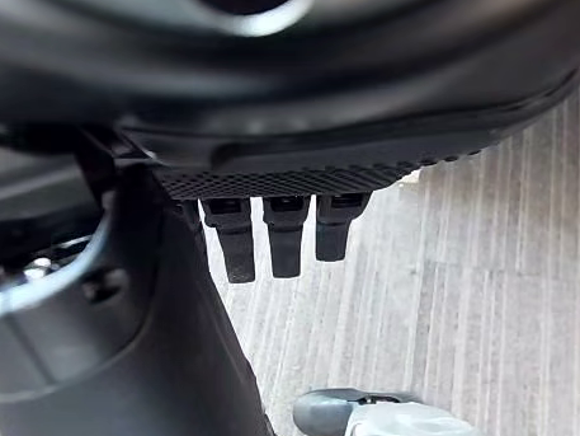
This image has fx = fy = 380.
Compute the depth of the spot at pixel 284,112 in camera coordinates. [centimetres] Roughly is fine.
6

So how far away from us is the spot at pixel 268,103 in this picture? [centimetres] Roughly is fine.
6

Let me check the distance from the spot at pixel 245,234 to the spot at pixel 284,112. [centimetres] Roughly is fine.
9

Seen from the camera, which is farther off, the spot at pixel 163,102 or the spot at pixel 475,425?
spot at pixel 475,425

